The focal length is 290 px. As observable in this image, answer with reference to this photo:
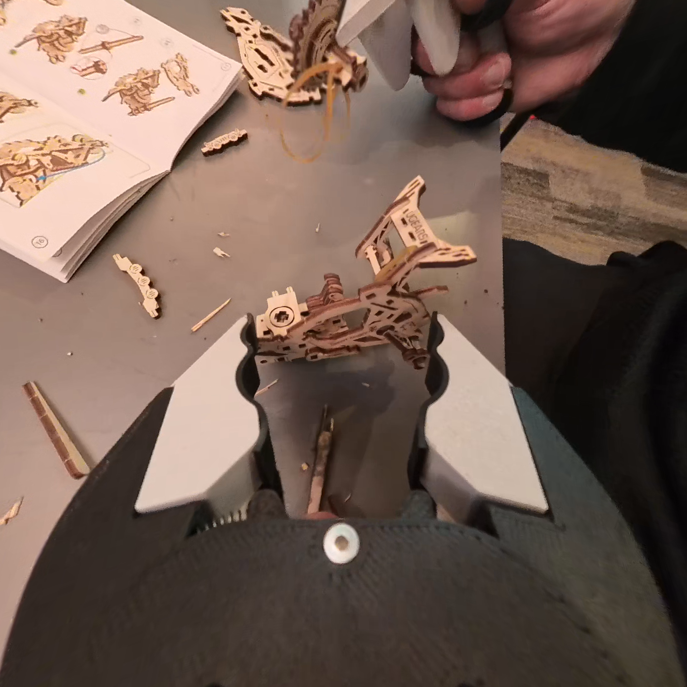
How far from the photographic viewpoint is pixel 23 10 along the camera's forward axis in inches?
6.93

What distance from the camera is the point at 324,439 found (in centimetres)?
15.3

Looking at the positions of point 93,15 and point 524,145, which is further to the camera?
point 524,145

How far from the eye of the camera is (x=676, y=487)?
0.146m

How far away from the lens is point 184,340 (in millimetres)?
157

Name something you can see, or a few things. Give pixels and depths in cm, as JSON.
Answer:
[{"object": "open instruction booklet", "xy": [93, 111], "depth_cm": 17.2}, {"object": "table", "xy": [260, 223], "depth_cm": 18.1}, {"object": "stick", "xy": [56, 431], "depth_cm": 13.4}]

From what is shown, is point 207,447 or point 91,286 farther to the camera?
point 91,286

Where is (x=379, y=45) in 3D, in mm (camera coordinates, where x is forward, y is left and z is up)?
(163, -20, 168)

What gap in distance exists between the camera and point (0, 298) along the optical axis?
0.478 ft

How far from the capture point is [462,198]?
0.214m

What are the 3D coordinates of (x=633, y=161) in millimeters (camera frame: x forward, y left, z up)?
(1331, -1337, 840)

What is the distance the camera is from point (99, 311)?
0.153 m

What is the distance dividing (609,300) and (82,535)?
1.011ft

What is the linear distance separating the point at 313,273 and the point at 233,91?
0.473 feet

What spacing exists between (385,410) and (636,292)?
0.214 m

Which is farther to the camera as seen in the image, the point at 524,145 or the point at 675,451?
the point at 524,145

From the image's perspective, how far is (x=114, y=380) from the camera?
147 mm

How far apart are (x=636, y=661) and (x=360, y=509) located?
126mm
